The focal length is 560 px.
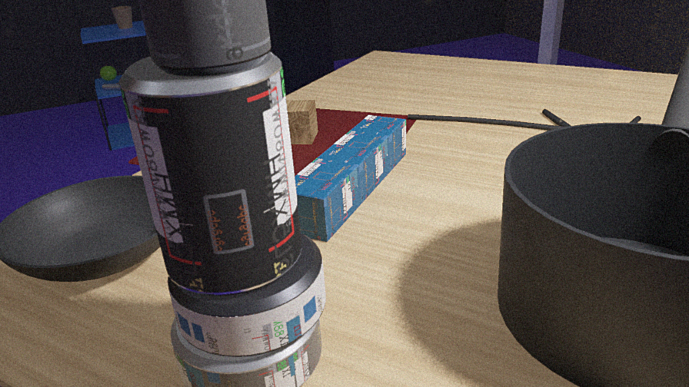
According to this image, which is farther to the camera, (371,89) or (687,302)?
(371,89)

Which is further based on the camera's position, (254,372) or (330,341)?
(330,341)

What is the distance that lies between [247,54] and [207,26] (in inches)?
0.81

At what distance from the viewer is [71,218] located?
0.48 meters

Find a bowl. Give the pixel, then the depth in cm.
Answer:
(81, 231), 47.5 cm

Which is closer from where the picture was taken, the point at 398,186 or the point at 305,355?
the point at 305,355

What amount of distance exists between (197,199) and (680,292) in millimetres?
221

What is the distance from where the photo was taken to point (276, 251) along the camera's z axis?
0.910ft

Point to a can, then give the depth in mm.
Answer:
[217, 173], 245 mm

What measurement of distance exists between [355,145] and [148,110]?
297mm

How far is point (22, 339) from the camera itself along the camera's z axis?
366 millimetres

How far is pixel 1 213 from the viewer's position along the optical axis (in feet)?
6.26

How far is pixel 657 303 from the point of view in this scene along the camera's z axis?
25.8 cm

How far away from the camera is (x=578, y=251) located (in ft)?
0.89

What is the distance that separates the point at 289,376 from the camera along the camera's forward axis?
30.1 centimetres

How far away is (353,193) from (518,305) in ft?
0.62

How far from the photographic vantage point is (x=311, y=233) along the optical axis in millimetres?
449

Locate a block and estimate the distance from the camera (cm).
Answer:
(301, 120), 61.7 cm

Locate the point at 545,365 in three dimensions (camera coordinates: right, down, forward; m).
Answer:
(0.115, 0.098, 0.318)

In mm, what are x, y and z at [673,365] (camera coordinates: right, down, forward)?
(160, 84, 271)
